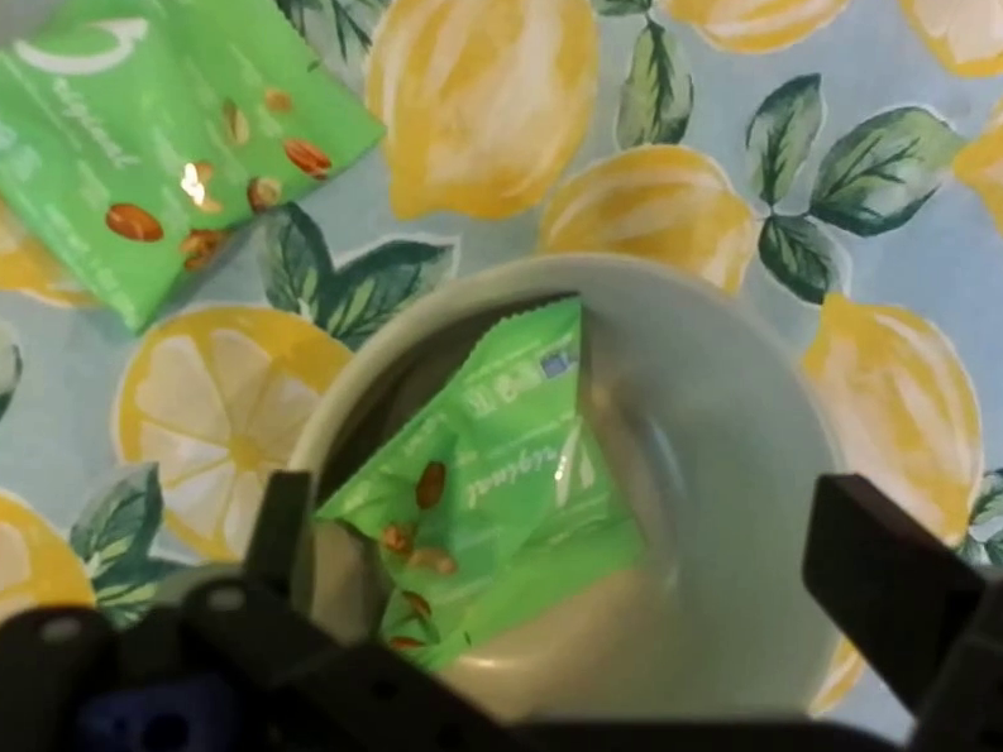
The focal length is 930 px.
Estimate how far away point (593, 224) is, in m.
0.281
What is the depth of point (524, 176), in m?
0.276
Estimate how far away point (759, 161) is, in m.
0.289
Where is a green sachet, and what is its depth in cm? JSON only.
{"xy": [486, 501], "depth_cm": 24.4}
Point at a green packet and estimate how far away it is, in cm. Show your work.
Location: (154, 121)
Endpoints: (18, 214), (272, 1)
Span in pixels = √((272 − 18)² + (214 − 1)²) = 331 px
Actual span ≈ 9.0 cm
Depth = focal length × actual span ÷ span in pixels = 930 × 9.0 ÷ 331 = 25.3 cm
